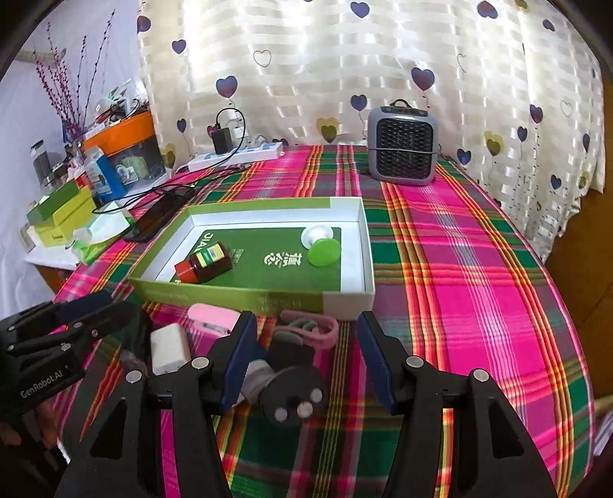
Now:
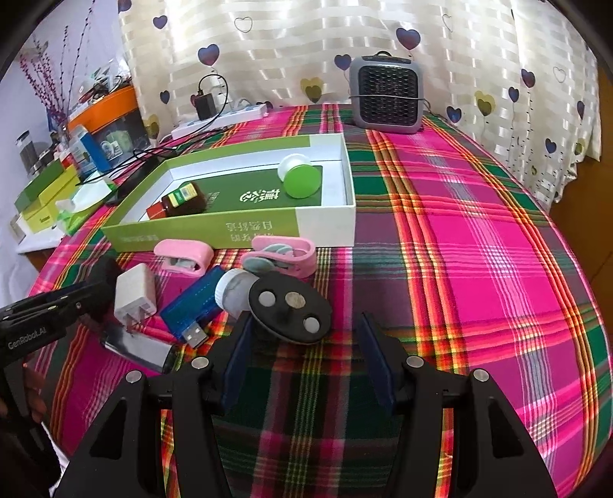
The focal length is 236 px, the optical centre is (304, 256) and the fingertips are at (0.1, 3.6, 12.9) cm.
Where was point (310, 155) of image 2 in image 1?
[330, 217]
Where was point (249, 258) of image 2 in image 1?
[279, 332]
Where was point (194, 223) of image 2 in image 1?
[227, 294]
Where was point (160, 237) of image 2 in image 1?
[191, 300]
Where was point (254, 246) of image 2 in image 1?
[282, 317]
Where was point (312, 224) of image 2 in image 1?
[335, 304]
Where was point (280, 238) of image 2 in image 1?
[306, 314]
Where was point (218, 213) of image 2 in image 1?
[250, 290]
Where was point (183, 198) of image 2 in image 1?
[211, 259]
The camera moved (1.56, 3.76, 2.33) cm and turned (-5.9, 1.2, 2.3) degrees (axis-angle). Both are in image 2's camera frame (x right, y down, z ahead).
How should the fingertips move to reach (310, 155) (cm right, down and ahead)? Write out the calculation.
Match in image 1: (330, 217)
Lens distortion: too large to triangulate
Estimated depth ≈ 25.4 cm
Right of the camera ≈ 0.7 cm
Down from the camera ≈ -11.7 cm
From the fingertips = (right, down, depth) - fingertips = (0.7, -11.7, 25.4) - (0.1, 3.6, 12.9) = (0.6, -15.3, 12.5) cm
Would the fingertips close on that exact spot? no
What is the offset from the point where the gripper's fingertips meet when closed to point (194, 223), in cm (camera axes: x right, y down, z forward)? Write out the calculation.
Match in image 1: (227, 294)
Lens distortion: too large to triangulate
Estimated depth ≈ 15.5 cm
Right of the camera ≈ -7.9 cm
Down from the camera ≈ -2.4 cm
From the fingertips = (right, down, depth) - fingertips = (-7.9, -2.4, 15.5) - (0.1, 3.6, 12.9) = (-8.0, -6.0, 2.6) cm
Would the fingertips close on that exact spot? no
